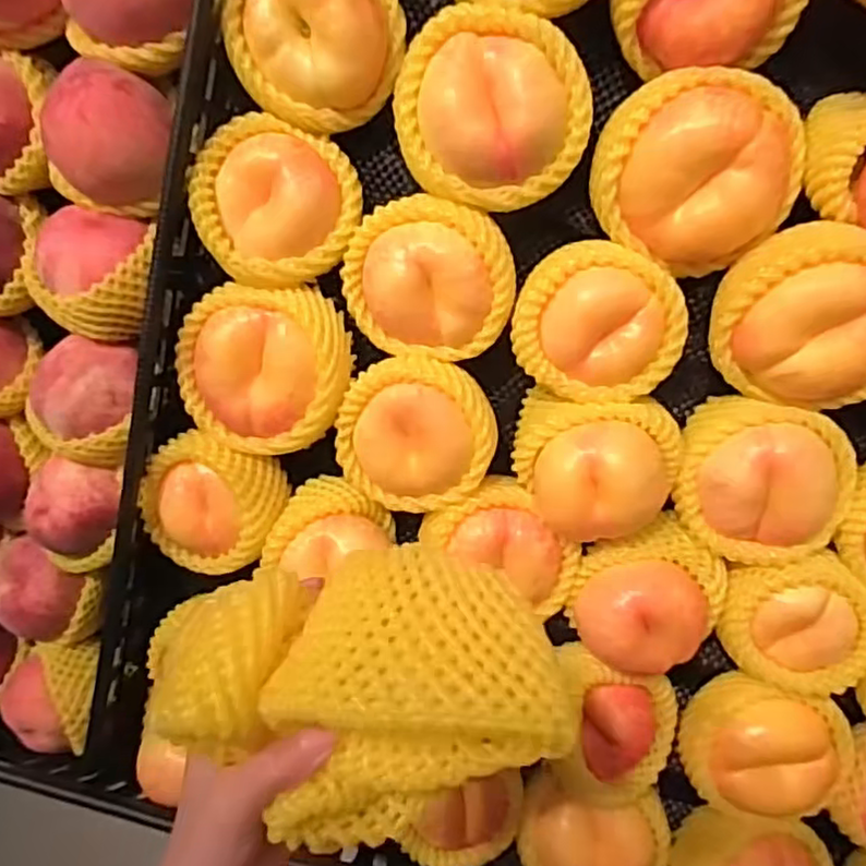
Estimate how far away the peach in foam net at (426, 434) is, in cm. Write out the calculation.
Edges: (336, 434), (498, 434)
True size ≈ 10.9 cm
Size in pixels = 498 - 336 = 162 px
Focal length ≈ 710 px
Distance from the camera = focal length * true size / size in pixels = 710 * 10.9 / 162 = 47.8 cm
